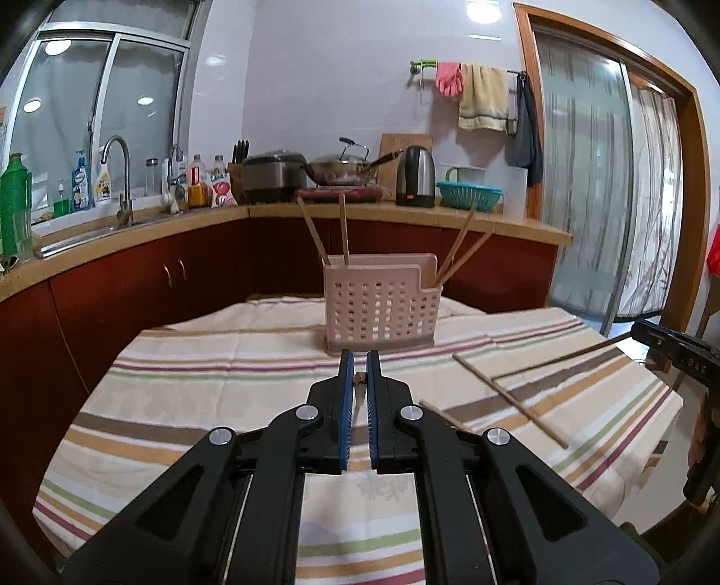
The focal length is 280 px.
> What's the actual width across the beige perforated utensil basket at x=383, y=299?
177 mm.
